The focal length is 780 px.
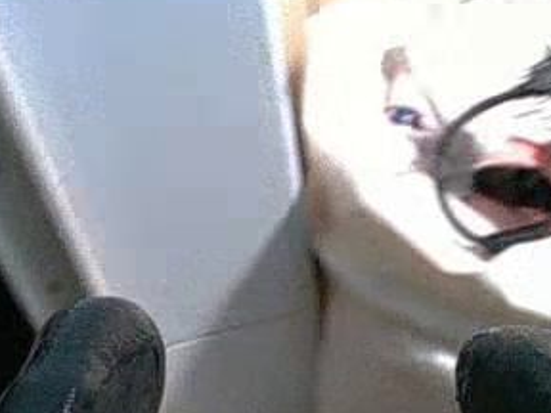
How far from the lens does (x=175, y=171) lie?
453mm

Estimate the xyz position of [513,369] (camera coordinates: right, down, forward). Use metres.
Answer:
(0.027, 0.019, 0.090)

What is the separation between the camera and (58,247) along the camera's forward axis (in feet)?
1.502

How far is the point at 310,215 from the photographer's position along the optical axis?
490 mm

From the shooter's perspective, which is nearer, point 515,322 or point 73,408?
point 73,408

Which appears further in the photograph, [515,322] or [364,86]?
[364,86]

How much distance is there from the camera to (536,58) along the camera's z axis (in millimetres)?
517

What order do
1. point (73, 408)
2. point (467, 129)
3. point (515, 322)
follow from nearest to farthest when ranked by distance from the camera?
point (73, 408)
point (515, 322)
point (467, 129)

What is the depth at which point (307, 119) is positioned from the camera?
0.474 meters

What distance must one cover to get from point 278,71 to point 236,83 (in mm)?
24

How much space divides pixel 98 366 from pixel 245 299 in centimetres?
45.3

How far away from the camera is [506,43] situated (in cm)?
53.0

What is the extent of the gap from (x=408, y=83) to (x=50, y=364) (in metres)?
0.451

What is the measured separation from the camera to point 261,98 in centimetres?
43.7

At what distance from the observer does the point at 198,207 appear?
473 mm

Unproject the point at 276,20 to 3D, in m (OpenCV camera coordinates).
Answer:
(0.000, -0.095, 0.412)

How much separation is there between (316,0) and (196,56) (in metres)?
0.253

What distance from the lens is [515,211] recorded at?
1.423 ft

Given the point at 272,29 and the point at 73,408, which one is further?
the point at 272,29

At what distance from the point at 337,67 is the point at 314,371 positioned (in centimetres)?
23.1

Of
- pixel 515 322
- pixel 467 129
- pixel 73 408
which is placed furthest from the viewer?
pixel 467 129

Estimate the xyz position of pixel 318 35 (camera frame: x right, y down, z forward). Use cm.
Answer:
(2.7, -10.8, 50.8)

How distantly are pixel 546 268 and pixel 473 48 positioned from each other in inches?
7.90
